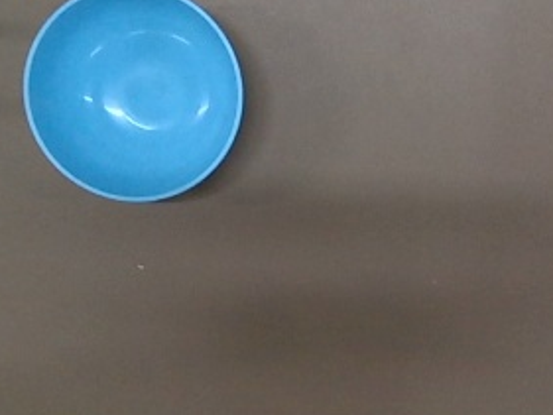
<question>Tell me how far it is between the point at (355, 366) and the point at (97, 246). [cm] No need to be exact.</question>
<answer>20 cm.</answer>
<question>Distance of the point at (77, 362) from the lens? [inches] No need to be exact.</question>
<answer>22 in.</answer>
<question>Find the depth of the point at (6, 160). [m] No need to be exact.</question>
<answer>0.55 m.</answer>
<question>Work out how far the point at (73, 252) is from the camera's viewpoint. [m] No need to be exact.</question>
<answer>0.56 m.</answer>
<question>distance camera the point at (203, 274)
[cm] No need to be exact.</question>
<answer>55 cm.</answer>
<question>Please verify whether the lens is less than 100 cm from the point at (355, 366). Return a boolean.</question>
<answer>True</answer>
